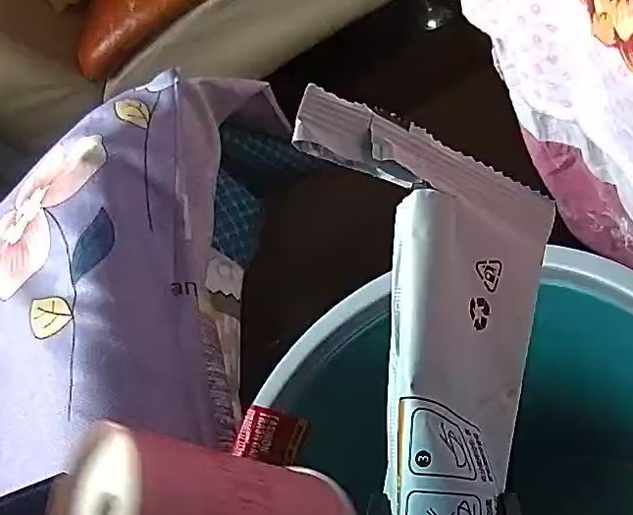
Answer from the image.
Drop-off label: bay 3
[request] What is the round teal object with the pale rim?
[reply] It is an open container that looks like a bin or bucket.
[request] How far would I have to move to get from the spot at (x=205, y=410) to the lilac flowered cloth located at (x=111, y=280) in a straight line? Report lengths in centimeters.
[reply] Approx. 9.3 centimetres
[request] What is the true 3D distance from the spot at (x=421, y=17) to the spot at (x=627, y=332)? Report lengths in centimeters.
[reply] Approx. 106.8 centimetres
[request] Answer this for the image: the spot at (x=68, y=403) closer to the camera than the spot at (x=627, y=332)?
[reply] No
[request] Estimate the distance from the camera to the lilac flowered cloth located at (x=111, y=280). Report lengths in centimeters.
[reply] Approx. 33.7 centimetres
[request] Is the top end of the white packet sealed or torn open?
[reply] torn open
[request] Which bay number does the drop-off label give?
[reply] bay 3
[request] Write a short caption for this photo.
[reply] A used wrapper is held above a bin among colourful household items.
